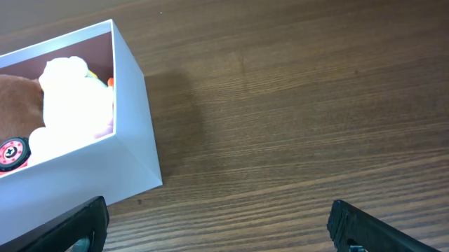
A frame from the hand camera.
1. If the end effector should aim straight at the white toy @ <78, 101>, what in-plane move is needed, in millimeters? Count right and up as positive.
(-142, 1)
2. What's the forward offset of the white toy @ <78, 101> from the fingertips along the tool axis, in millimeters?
139
